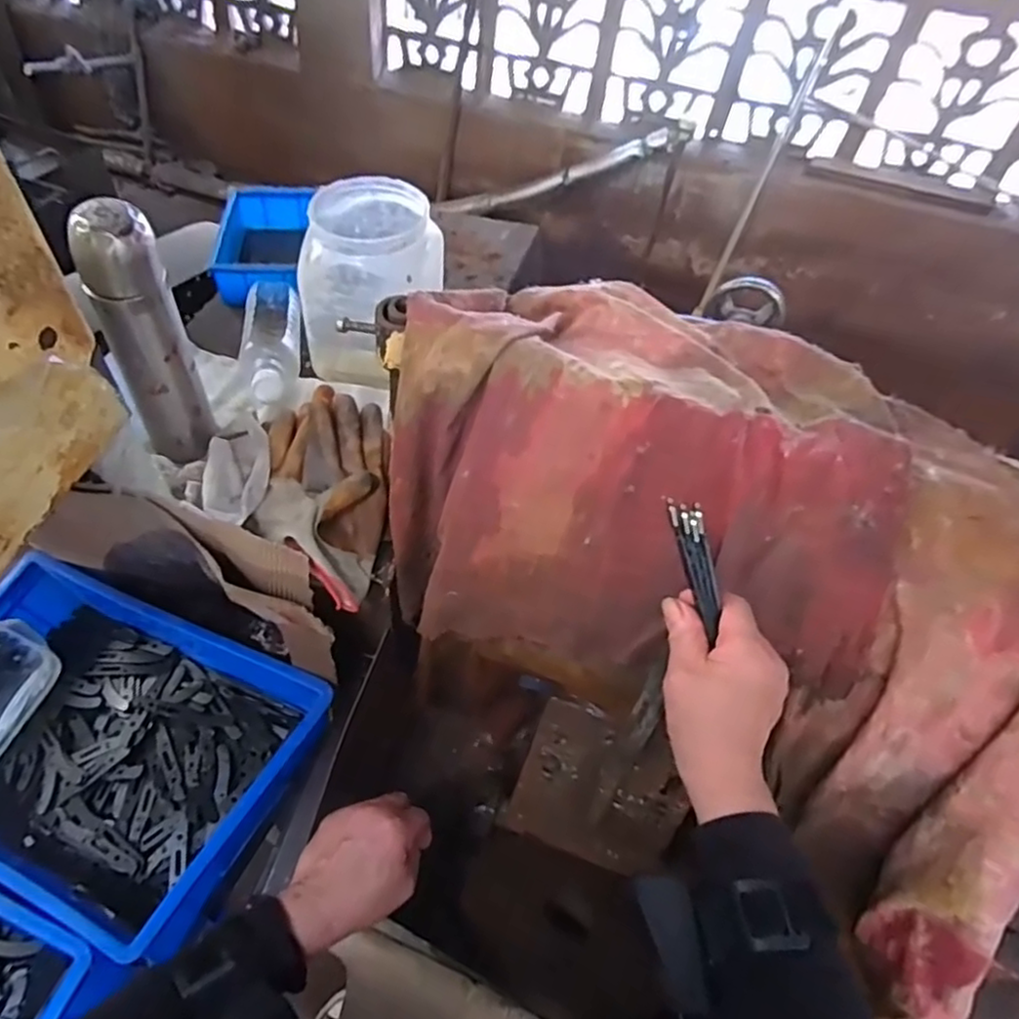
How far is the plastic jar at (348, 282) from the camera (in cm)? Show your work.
Edge pixels: (372, 176), (372, 388)
True size ≈ 23.3 cm
Apparent size = 388 - 176 = 212 px
Focal length ≈ 660 px
Depth = focal length · true size / apparent size = 660 · 23.3 / 212 = 72.5 cm
